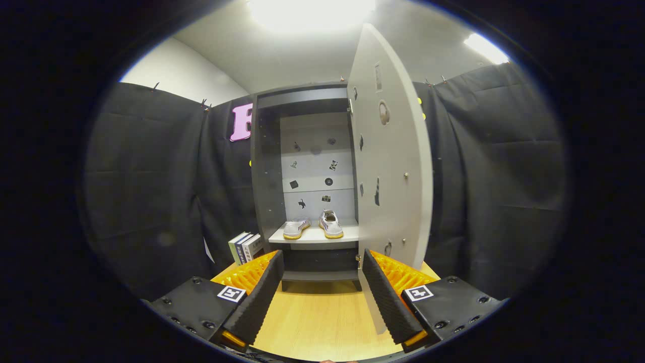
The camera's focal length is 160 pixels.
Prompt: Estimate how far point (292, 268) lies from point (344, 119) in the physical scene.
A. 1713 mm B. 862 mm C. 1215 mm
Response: B. 862 mm

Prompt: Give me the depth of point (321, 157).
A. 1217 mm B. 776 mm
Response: B. 776 mm

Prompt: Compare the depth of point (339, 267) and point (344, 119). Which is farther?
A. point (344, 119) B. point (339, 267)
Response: A. point (344, 119)

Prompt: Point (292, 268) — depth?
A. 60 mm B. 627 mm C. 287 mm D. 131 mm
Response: B. 627 mm

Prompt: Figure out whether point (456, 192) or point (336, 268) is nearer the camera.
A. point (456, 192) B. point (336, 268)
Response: B. point (336, 268)

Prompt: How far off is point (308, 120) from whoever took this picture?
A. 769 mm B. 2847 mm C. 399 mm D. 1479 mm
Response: A. 769 mm

